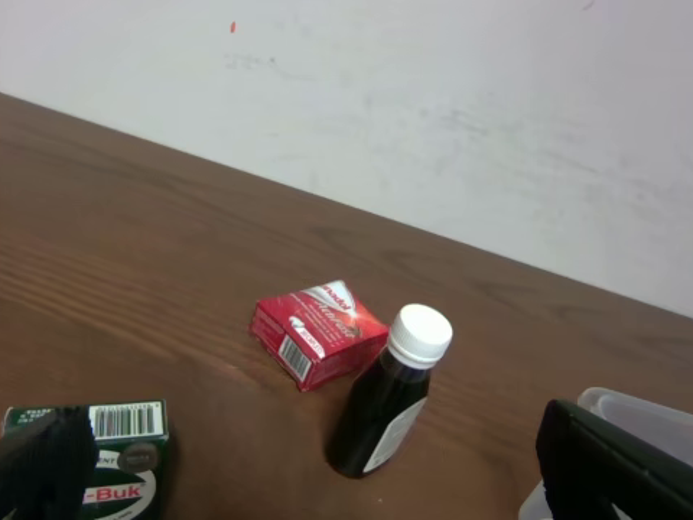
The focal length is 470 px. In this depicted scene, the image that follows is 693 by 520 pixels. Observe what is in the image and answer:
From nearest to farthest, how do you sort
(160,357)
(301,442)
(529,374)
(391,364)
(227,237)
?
1. (391,364)
2. (301,442)
3. (160,357)
4. (529,374)
5. (227,237)

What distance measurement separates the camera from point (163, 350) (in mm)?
321

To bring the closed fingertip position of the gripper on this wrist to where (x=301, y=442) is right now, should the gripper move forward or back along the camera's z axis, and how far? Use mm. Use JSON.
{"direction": "forward", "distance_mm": 200}

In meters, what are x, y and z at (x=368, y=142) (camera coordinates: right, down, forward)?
(0.027, -0.149, 0.600)

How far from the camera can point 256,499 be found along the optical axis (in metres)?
0.254

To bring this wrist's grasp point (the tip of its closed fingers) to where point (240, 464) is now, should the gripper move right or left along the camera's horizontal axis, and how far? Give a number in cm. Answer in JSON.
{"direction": "left", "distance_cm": 5.3}

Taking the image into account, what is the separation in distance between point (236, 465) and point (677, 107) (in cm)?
58.4

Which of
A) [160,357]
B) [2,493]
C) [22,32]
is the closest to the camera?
[2,493]

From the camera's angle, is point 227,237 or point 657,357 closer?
point 227,237

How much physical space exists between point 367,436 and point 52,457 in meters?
0.212

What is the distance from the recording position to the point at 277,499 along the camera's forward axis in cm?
25.8

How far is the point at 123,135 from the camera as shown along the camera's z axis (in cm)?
61.7

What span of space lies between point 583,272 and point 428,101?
0.309 m

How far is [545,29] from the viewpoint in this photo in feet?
1.715

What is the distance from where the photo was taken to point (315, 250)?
50.9 cm

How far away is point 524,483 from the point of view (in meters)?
0.327

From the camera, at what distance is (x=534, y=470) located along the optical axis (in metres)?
0.341

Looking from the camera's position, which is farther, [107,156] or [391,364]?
[107,156]

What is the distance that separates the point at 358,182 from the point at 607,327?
0.342 meters

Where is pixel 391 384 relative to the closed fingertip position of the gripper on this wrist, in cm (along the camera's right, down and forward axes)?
(3.3, 3.3, 16.1)

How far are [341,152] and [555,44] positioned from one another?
0.265m

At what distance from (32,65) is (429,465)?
0.693 meters

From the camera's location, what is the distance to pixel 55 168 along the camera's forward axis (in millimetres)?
491

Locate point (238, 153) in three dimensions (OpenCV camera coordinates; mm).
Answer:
(-147, -144, 627)

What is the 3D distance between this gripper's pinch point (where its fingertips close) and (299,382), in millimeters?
241

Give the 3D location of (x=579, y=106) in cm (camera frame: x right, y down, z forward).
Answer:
(26.3, -17.4, 55.4)
